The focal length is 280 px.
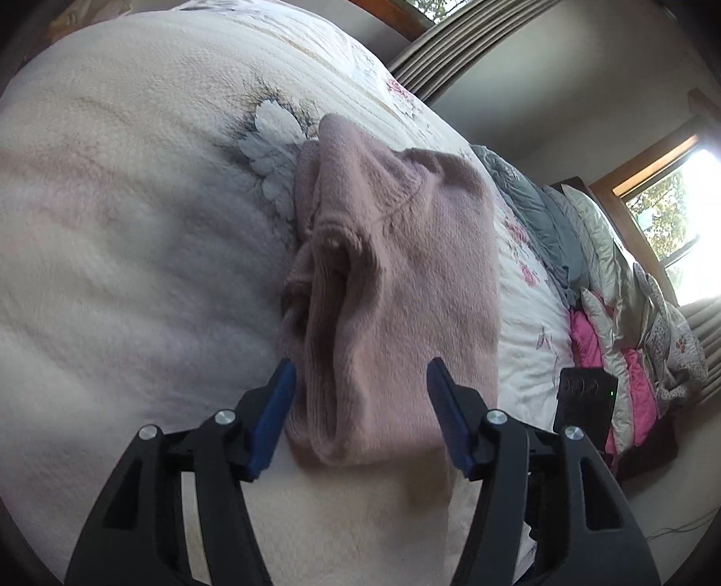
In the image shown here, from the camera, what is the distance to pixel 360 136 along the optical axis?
19.2 centimetres

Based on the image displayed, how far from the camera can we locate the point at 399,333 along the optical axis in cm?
15.8

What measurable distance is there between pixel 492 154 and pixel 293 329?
1.23 m

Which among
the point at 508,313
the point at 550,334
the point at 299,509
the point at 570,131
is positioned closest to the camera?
the point at 299,509

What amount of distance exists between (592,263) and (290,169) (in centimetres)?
124.9

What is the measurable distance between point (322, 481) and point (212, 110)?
0.919ft

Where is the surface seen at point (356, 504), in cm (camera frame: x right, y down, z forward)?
(-0.3, 12.7, 13.2)

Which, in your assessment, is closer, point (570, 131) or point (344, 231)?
point (344, 231)

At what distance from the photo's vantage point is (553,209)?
3.429 ft

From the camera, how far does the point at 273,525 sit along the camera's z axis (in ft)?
0.32

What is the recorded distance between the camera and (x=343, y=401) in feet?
0.41

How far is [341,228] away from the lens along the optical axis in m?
0.13

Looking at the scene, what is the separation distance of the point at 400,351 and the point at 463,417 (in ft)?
0.24

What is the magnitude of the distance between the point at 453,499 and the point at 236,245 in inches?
10.89

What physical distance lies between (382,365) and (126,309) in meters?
0.14

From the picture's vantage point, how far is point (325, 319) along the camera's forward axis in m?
0.15

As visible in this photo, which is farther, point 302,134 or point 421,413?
point 302,134

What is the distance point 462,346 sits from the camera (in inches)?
7.16

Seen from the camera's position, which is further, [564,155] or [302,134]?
[564,155]

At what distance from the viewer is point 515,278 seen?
56.8cm

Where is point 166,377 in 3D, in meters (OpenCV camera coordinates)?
(-0.092, 0.040, 0.104)

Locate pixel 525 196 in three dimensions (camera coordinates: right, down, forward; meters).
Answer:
(0.720, -0.424, 1.012)

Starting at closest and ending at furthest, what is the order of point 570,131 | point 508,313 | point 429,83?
1. point 508,313
2. point 429,83
3. point 570,131
